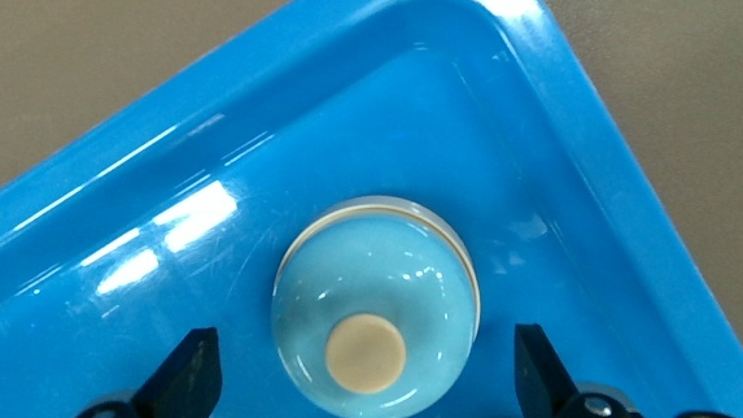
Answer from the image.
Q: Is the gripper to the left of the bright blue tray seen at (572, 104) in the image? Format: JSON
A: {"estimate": true}
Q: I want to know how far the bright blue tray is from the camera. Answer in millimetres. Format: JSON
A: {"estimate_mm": 129}
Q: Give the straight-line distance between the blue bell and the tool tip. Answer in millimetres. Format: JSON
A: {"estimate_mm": 41}
